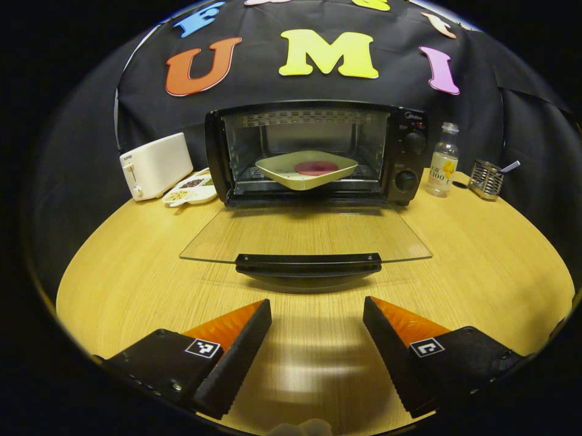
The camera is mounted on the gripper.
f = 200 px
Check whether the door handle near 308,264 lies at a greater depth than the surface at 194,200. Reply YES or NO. NO
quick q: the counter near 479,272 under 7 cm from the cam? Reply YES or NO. NO
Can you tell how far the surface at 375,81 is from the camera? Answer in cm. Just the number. 43.6
